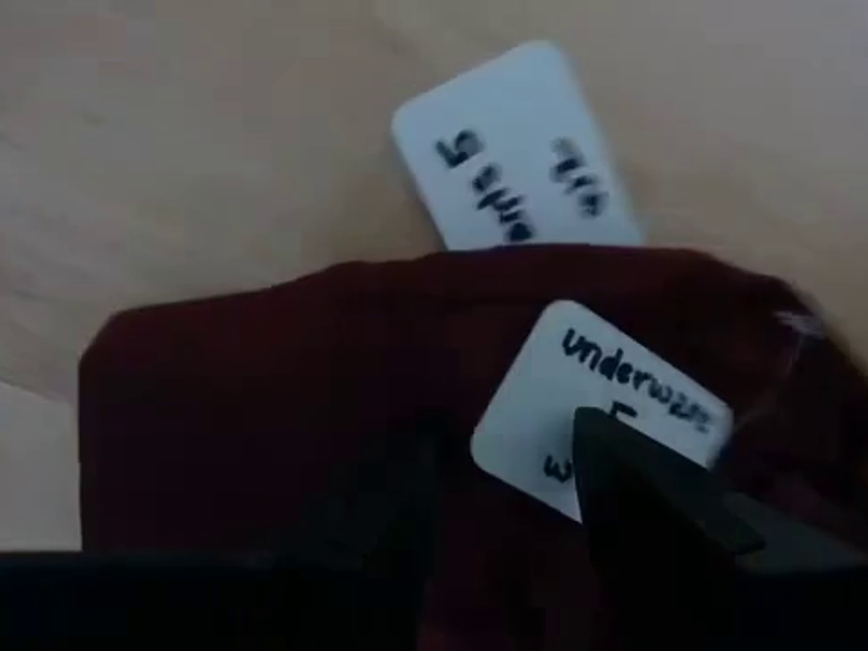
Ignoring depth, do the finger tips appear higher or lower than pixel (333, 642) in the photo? higher
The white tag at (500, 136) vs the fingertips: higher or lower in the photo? higher
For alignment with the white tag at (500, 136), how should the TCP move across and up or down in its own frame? 0.1 centimeters left / 5.1 centimeters up
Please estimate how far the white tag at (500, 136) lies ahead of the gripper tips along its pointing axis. 2.3 centimeters
